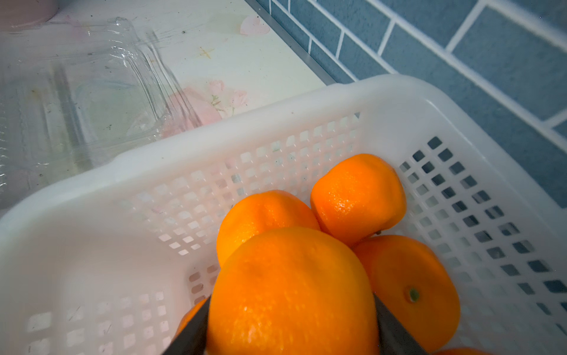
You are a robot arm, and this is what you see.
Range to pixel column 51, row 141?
Somewhere near 23.9 centimetres.
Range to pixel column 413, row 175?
Somewhere near 15.9 centimetres.
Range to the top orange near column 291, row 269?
Somewhere near 7.1 centimetres.
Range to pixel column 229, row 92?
Somewhere near 28.7 centimetres.
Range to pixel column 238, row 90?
Somewhere near 28.8 centimetres.
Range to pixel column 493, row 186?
Somewhere near 11.8 centimetres.
